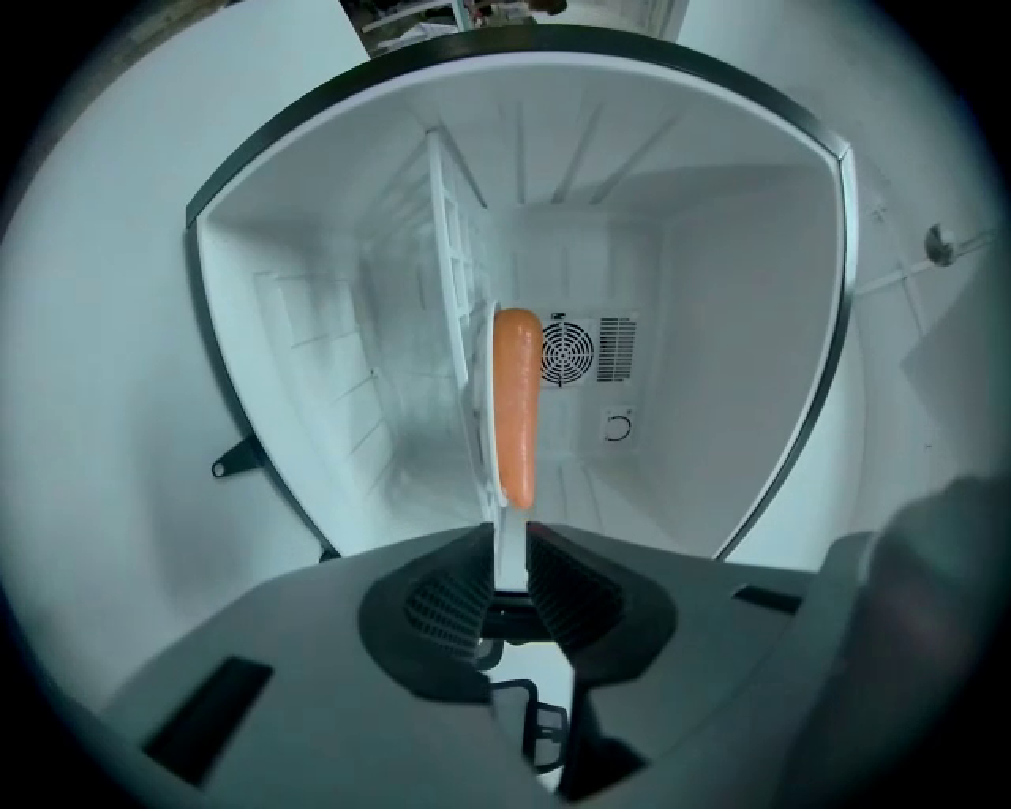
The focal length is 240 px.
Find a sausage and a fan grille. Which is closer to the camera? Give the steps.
Sausage: at (517, 342), depth ≈ 17.3 cm
Fan grille: at (566, 357), depth ≈ 30.1 cm
Comparison: 17.3 < 30.1
Answer: sausage
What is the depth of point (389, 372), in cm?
31.0
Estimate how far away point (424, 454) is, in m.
0.371
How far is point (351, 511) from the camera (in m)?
0.225
